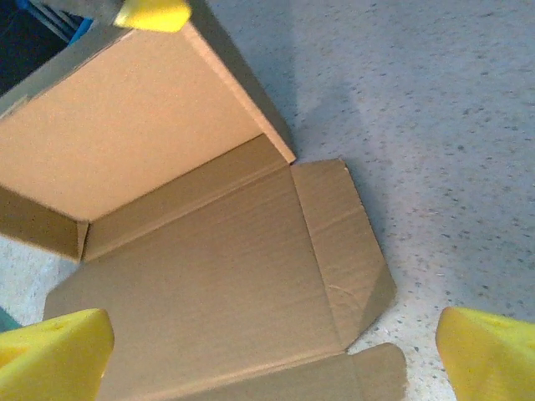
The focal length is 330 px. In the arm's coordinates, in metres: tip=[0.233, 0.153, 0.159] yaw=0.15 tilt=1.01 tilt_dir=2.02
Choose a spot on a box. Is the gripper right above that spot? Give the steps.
Box: at (235, 267)
Spot straight below the gripper: (371, 352)
Error right in the image ≈ -0.105 m
Error up in the image ≈ 0.070 m
Image right, in the arm's axes = (cos(yaw), sin(yaw)) = (cos(0.15), sin(0.15)) = (0.989, 0.149)
Image up, in the arm's axes = (-sin(yaw), cos(yaw)) = (-0.149, 0.989)
Move = error right × image right + error up × image up = -0.105 × (0.989, 0.149) + 0.070 × (-0.149, 0.989) = (-0.114, 0.054) m
New position = tip + move = (0.233, 0.153) + (-0.114, 0.054) = (0.119, 0.207) m
Distance to move = √((-0.114)² + 0.054²) = 0.126 m
Lined up (within 0.02 m)? 0.126 ≥ 0.02, so no
